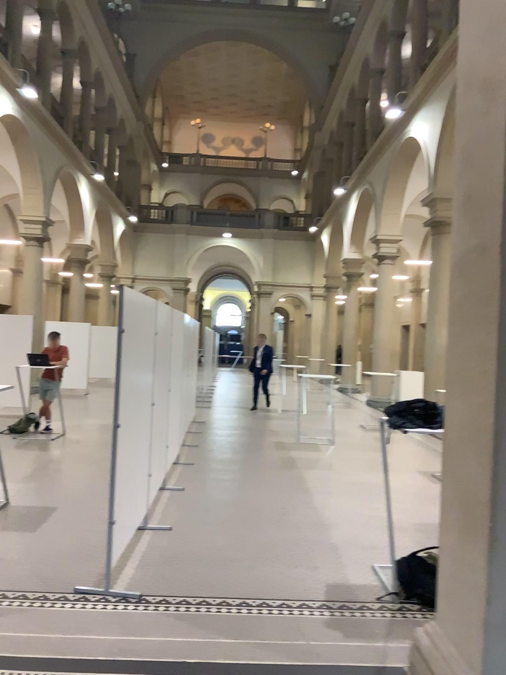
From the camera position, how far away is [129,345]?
3807 millimetres

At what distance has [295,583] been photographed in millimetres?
3717

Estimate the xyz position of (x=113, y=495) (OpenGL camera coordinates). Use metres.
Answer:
(-0.89, -1.07, -3.62)

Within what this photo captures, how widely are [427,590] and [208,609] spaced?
136cm

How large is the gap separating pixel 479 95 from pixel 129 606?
3.32 meters

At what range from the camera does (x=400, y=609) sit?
339 centimetres

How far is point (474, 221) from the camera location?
2.51 meters

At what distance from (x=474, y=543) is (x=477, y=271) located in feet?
3.79

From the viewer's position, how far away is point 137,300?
392 centimetres

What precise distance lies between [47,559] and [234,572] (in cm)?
133

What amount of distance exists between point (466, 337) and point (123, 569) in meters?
2.78

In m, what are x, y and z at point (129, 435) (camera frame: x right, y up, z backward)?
(-0.88, -0.75, -4.01)

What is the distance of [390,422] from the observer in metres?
3.64

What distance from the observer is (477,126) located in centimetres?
254

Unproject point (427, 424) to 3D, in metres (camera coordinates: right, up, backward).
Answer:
(1.11, -0.60, -3.58)

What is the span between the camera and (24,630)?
302 centimetres

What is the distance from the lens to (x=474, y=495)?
2.37 metres
